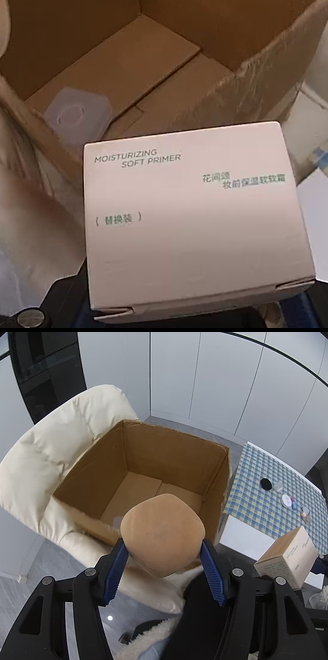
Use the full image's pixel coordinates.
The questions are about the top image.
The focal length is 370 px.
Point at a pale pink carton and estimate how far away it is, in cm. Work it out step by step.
Location: (194, 220)
Edge pixels: (85, 236), (302, 208)
Size in pixels = sqrt((302 - 85)^2 + (236 - 208)^2) = 219 px
Physical size ≈ 5.1 cm
Distance from the camera = focal length * physical size / size in pixels = 370 * 5.1 / 219 = 8.6 cm
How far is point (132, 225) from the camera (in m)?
0.082
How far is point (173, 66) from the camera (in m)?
0.513
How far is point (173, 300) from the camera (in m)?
0.075
